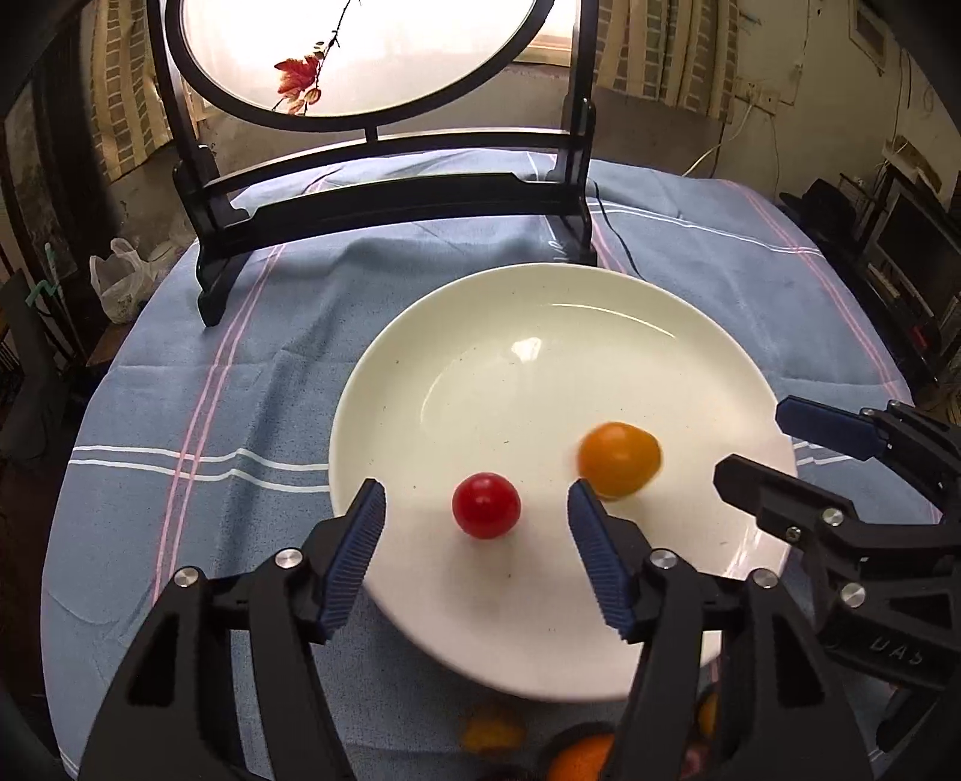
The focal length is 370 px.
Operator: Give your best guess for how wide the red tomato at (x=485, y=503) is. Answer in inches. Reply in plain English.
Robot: The true width of the red tomato at (x=485, y=503) is 1.1 inches.
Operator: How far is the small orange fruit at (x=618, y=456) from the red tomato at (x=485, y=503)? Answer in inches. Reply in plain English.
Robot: A straight line from the small orange fruit at (x=618, y=456) to the red tomato at (x=485, y=503) would be 2.6 inches long.
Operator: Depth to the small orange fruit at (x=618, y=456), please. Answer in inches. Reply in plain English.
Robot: From the viewpoint of this photo, the small orange fruit at (x=618, y=456) is 6.4 inches away.
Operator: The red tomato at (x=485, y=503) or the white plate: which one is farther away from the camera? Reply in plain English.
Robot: Measured from the camera, the farther of the red tomato at (x=485, y=503) and the white plate is the white plate.
